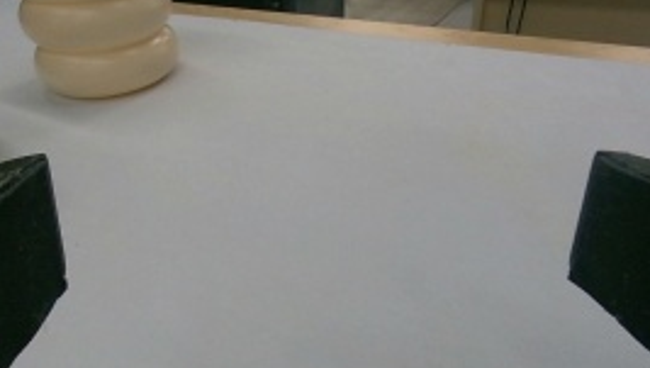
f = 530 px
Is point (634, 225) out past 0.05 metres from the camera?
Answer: yep
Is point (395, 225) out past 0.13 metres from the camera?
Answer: yep
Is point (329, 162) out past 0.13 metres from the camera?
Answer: yep
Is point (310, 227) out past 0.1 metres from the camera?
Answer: yep
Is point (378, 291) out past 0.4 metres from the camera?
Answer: nope
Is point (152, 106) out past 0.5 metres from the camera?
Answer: nope
